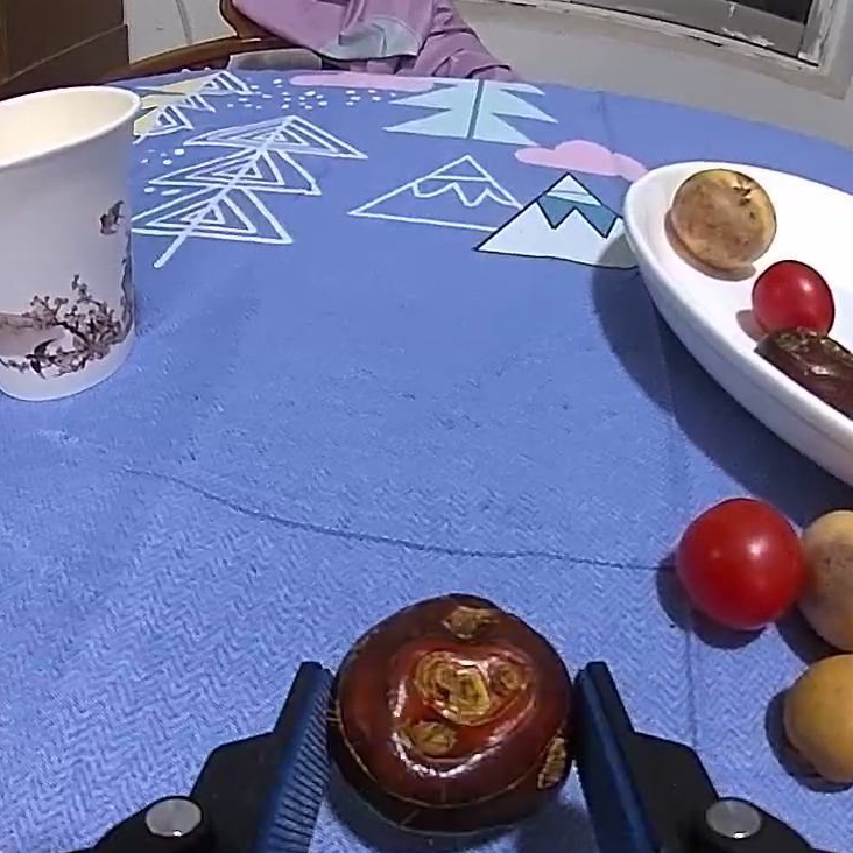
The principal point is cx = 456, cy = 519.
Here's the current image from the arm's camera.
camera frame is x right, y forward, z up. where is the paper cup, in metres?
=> (-0.107, 0.142, 0.081)
